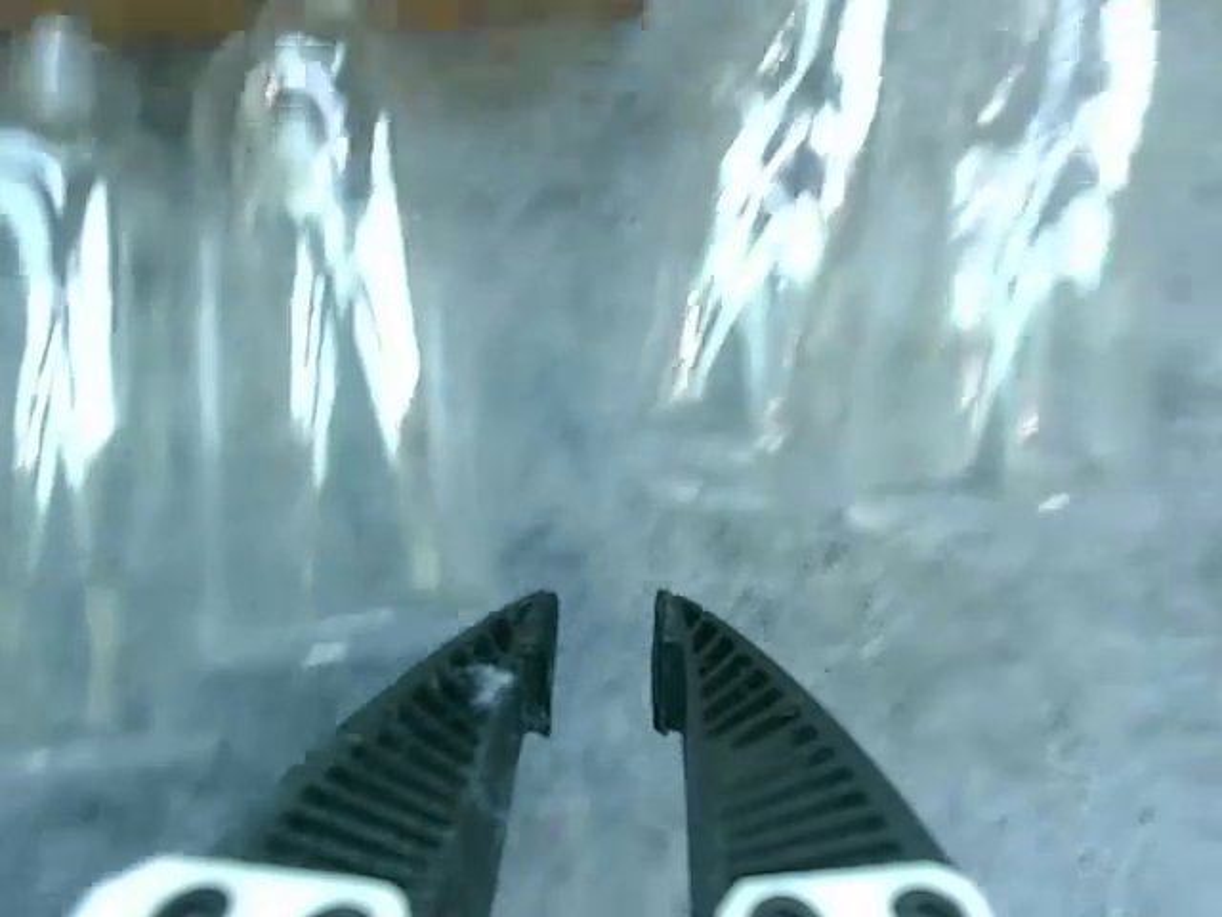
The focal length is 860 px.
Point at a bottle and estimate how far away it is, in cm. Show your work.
Position in the image: (329, 411)
Endpoints: (199, 329), (437, 320)
Size in the image = sqrt((437 - 199)^2 + (329 - 320)^2) = 238 px
True size: about 4.1 cm
Depth = focal length * true size / size in the image = 860 * 4.1 / 238 = 14.8 cm
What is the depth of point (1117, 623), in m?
0.151
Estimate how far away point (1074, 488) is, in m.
0.155
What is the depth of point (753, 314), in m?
0.158
